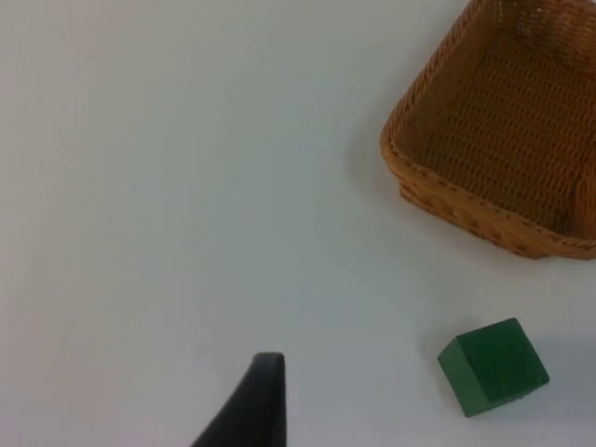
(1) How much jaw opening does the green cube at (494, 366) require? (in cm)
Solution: 6.5 centimetres
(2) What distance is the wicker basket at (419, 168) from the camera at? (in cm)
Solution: 44.4 centimetres
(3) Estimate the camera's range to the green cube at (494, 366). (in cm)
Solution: 38.5 centimetres
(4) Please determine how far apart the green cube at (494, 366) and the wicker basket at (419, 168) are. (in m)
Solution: 0.156 metres
